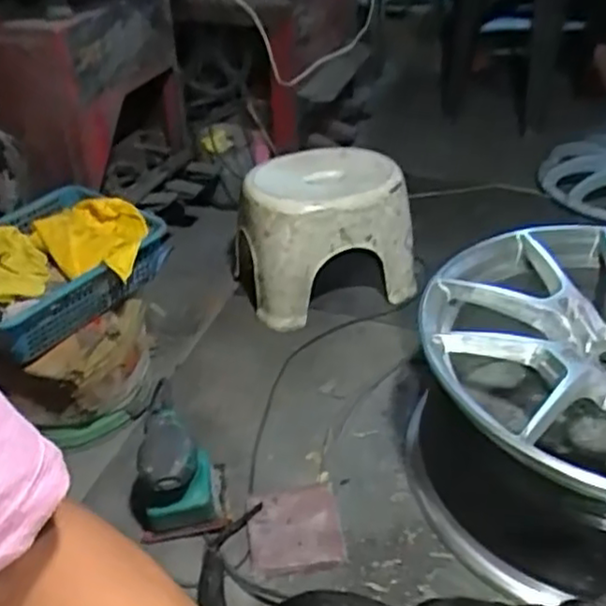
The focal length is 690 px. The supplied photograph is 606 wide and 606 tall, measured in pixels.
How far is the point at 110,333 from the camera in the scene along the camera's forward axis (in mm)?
986

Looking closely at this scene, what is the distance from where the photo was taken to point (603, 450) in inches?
40.36

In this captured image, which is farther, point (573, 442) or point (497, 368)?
point (497, 368)

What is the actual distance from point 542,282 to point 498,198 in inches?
28.67

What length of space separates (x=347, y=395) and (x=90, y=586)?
2.645 feet

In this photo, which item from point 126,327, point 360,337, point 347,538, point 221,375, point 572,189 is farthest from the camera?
point 572,189

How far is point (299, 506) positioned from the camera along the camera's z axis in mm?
927

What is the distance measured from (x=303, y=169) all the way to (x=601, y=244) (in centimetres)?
55.3

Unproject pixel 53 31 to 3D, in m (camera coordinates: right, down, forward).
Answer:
(-0.406, -0.442, 1.149)

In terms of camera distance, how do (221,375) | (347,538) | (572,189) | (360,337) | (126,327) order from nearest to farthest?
(347,538)
(126,327)
(221,375)
(360,337)
(572,189)

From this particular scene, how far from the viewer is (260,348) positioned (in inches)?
48.91

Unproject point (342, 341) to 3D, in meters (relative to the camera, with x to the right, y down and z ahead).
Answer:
(0.072, 0.070, 1.266)

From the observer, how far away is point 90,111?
123.3cm

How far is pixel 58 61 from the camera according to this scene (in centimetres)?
116.8

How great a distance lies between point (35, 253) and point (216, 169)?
69.0cm

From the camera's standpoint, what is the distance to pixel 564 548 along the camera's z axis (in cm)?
76.9

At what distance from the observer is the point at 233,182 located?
1630mm

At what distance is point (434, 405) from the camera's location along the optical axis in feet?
3.684

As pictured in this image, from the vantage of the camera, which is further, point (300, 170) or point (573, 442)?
point (300, 170)

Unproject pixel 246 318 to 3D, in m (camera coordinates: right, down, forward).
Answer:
(-0.105, 0.030, 1.295)

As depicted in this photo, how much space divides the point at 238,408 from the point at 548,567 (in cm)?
51.7

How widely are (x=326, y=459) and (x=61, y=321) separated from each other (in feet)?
1.365

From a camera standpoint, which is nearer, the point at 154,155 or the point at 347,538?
the point at 347,538
